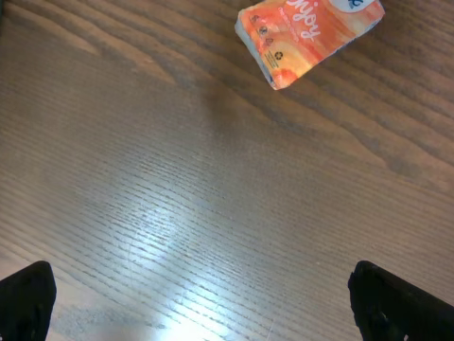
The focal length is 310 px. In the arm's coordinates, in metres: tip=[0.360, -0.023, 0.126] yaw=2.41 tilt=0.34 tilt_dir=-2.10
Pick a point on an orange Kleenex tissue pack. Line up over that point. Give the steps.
Orange Kleenex tissue pack: pixel (292, 31)
Where the gripper would land: (211, 194)
Offset right in the image ≈ 0.047 m
Offset up in the image ≈ 0.104 m
Image right, in the arm's axes = (cos(yaw), sin(yaw)) = (cos(2.41), sin(2.41)) = (-0.744, 0.668)
Image up, in the arm's axes = (-sin(yaw), cos(yaw)) = (-0.668, -0.744)
Move = offset right · image right + offset up · image up = 0.047 · (-0.744, 0.668) + 0.104 · (-0.668, -0.744) = (-0.104, -0.046) m
Target = tip + move = (0.360, -0.023) + (-0.104, -0.046) = (0.256, -0.069) m
Distance to move = √((-0.104)² + (-0.046)²) = 0.114 m
Lined up before moving (within 0.02 m)? 0.114 ≥ 0.02, so no
